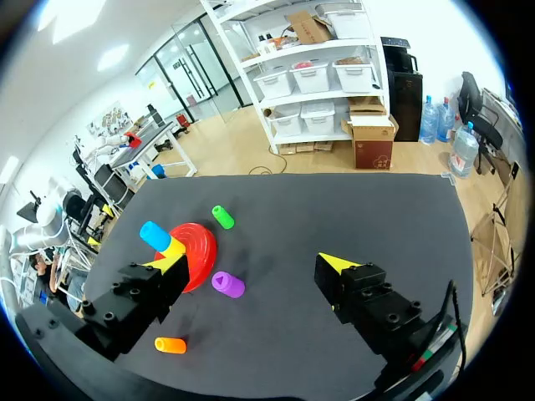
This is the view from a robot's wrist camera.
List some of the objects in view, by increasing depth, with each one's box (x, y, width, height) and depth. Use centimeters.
1. purple plastic cup: [211, 272, 34, 26]; 24.0 cm
2. red plate: [155, 223, 62, 69]; 34.7 cm
3. white plastic storage bin: [333, 62, 41, 31]; 95.8 cm
4. cardboard box: [342, 115, 57, 55]; 107.7 cm
5. white metal shelf: [259, 81, 124, 28]; 113.5 cm
6. white plastic storage bin: [290, 59, 39, 35]; 114.0 cm
7. cardboard box: [348, 96, 39, 20]; 114.3 cm
8. white plastic storage bin: [253, 66, 42, 33]; 127.9 cm
9. white plastic storage bin: [301, 101, 34, 34]; 137.9 cm
10. white metal shelf: [274, 115, 78, 30]; 140.3 cm
11. white plastic storage bin: [269, 104, 34, 32]; 153.4 cm

